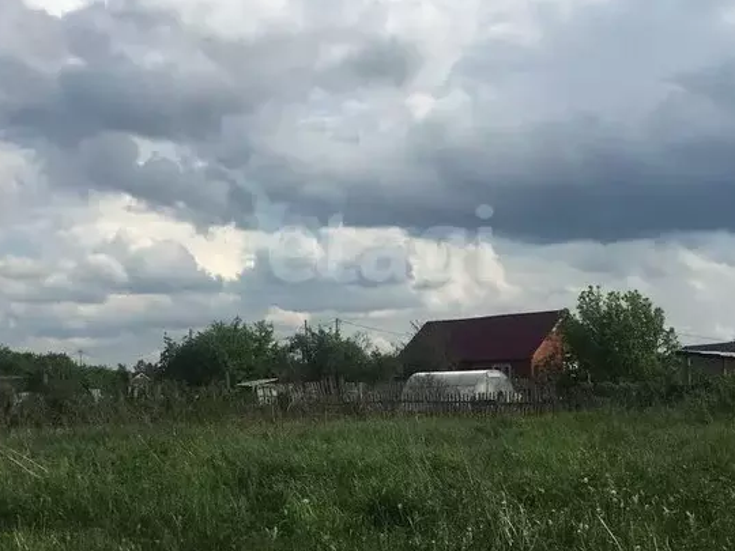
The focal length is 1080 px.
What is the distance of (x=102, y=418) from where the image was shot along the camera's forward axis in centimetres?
2006

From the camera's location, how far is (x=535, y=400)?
2574cm

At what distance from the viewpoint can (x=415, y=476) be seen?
10761 mm

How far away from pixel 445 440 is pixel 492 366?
39100 millimetres

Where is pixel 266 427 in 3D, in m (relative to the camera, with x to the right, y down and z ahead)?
(-1.65, 2.50, 17.81)

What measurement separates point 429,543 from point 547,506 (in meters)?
1.61

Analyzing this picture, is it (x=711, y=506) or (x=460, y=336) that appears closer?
(x=711, y=506)

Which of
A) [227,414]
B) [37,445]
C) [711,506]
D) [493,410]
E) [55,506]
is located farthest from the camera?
[493,410]

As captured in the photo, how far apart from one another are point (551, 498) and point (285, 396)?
47.5 feet

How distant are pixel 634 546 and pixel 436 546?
4.81 ft

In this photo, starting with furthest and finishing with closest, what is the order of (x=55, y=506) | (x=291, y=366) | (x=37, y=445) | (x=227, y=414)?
(x=291, y=366), (x=227, y=414), (x=37, y=445), (x=55, y=506)

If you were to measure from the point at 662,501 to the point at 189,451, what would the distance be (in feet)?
19.5

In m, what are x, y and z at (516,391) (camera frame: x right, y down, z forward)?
(4.19, 3.25, 30.43)

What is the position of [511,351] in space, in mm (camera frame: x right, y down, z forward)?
(7307, 3884, 55082)

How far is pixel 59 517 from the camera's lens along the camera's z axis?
34.7 feet

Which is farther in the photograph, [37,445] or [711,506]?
[37,445]

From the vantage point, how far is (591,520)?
8585 mm

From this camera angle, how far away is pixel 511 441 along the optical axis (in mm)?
14872

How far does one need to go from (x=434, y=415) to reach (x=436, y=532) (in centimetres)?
1507

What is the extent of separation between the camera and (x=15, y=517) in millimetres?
10864

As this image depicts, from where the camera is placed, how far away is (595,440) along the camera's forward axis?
1512 cm

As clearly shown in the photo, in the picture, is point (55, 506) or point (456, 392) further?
point (456, 392)

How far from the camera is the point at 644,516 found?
879 cm
